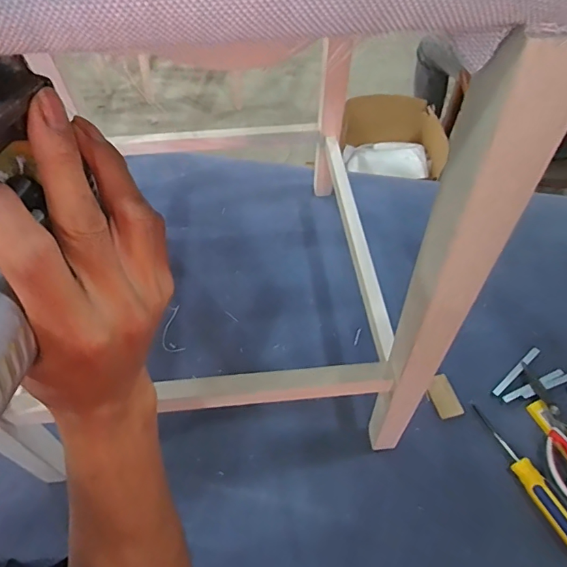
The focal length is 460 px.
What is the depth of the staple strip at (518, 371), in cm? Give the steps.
Edges: (538, 348), (493, 395)
True size: about 9.4 cm
Apparent size = sqrt((538 - 493)^2 + (395 - 348)^2) = 65 px
Distance from the camera = focal length * true size / apparent size = 460 * 9.4 / 65 = 66.5 cm
